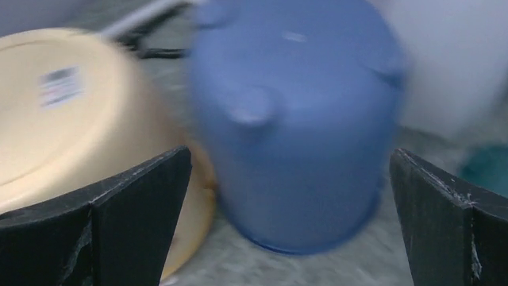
Prompt: Give me the fingertip distance to the sticker at (59, 83). No need to be exact. Tell me briefly.
Response: 254 mm away.

